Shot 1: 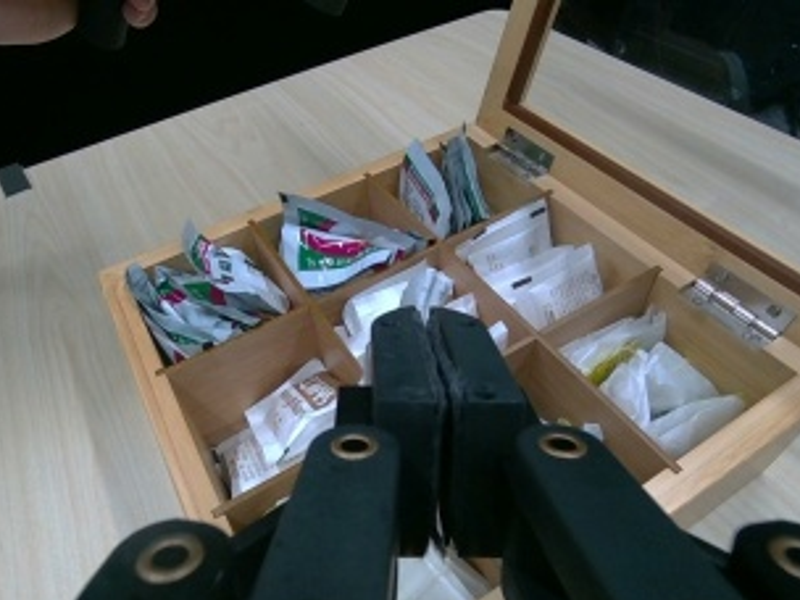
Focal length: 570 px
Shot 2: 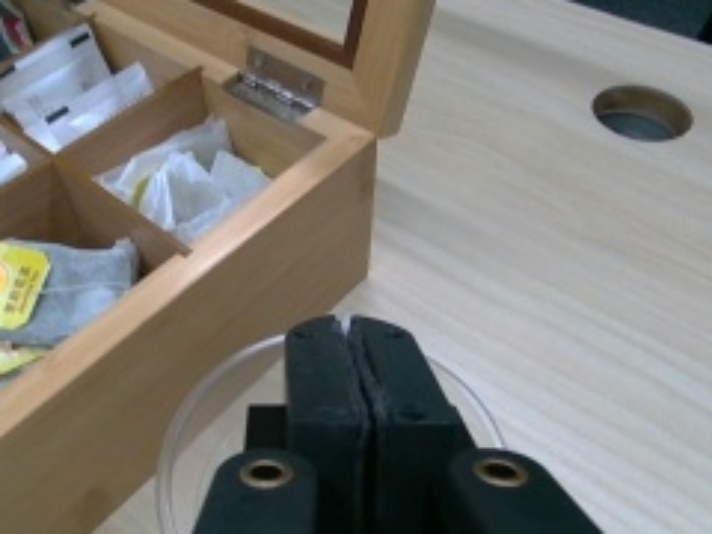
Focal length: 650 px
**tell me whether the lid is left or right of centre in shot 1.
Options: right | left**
right

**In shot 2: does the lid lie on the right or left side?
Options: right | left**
left

